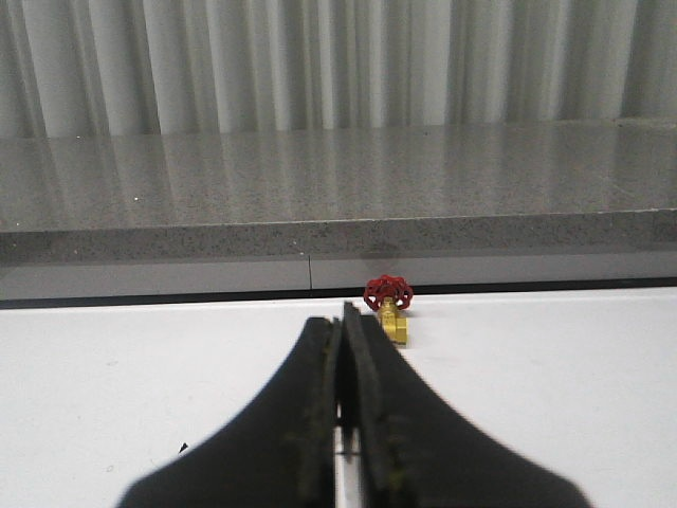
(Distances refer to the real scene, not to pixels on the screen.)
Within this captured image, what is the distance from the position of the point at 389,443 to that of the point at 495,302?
54.3cm

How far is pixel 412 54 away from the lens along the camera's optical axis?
105.6cm

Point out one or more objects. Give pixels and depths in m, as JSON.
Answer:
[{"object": "brass valve", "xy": [389, 308], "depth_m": 0.529}]

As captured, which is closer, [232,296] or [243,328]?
[243,328]

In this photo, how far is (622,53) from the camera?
3.395 ft

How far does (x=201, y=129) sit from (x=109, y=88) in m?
0.205

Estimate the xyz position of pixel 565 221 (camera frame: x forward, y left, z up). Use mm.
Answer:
(564, -244, 10)

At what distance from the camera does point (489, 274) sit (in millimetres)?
602

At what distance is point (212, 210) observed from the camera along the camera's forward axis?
2.064 ft

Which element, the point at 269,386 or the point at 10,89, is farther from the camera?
the point at 10,89

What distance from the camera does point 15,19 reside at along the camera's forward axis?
1098 millimetres

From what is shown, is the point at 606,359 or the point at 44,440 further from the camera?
the point at 606,359

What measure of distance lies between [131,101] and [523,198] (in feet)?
2.924

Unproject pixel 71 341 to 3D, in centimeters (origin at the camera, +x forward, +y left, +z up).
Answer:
(55.4, 28.4, -11.7)

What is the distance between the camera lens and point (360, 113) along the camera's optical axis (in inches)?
43.18

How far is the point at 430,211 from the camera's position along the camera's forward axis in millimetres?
584

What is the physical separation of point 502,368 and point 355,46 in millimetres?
774

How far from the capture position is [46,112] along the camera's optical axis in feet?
3.727
